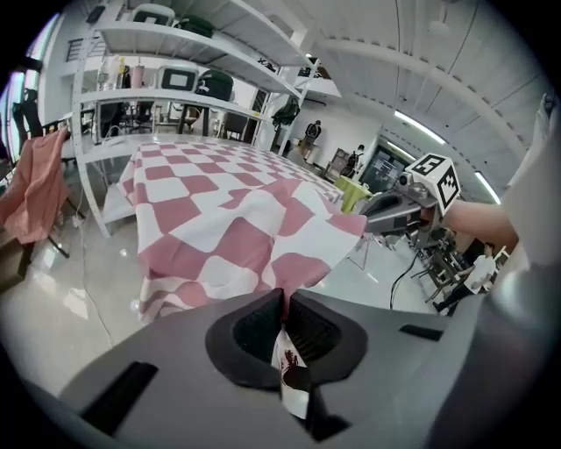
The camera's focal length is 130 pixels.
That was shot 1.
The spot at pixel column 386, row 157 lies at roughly 477.6 centimeters from the camera.
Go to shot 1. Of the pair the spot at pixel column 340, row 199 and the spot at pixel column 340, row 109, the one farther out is the spot at pixel column 340, row 109.
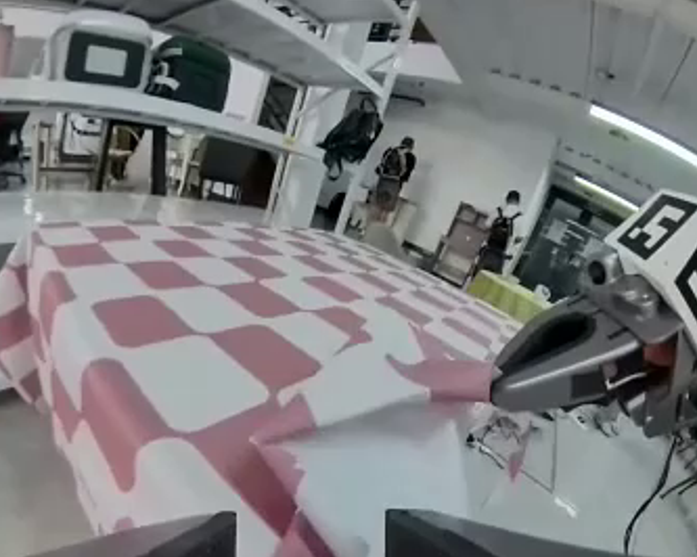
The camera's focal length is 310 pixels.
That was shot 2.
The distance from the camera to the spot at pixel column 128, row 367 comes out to 17.2 centimeters.
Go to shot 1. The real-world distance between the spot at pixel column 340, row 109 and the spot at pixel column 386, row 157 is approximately 316.2 centimeters.
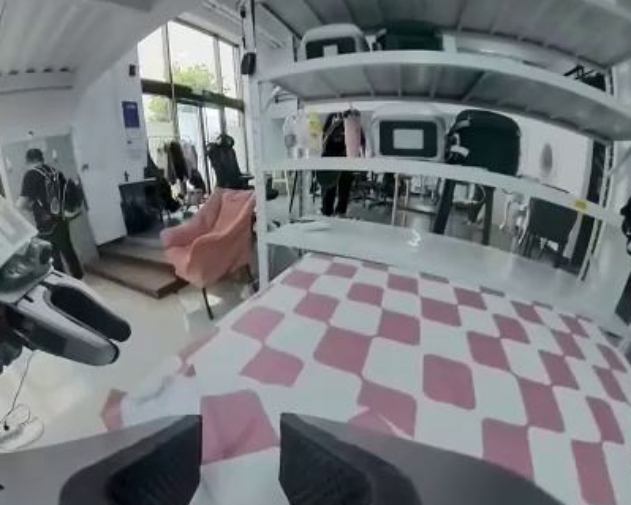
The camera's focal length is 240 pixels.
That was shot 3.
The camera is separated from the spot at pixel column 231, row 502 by 11.6 centimeters.
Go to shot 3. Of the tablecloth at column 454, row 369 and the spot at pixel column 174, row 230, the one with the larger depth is the spot at pixel column 174, row 230.
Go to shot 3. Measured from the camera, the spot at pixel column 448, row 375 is 28.2 centimeters away.
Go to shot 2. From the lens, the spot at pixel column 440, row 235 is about 528.7 centimeters away.
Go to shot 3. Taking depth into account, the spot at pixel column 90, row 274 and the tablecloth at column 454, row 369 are 348.1 centimeters apart.
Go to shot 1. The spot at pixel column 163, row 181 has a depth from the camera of 21.2 centimeters.
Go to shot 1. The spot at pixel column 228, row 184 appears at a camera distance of 29.0 centimeters.
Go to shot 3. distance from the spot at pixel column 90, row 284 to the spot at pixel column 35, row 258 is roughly 290.3 centimeters
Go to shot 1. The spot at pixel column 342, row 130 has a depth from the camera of 389.1 centimeters.
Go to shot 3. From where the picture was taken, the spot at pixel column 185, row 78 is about 419.5 centimeters away.
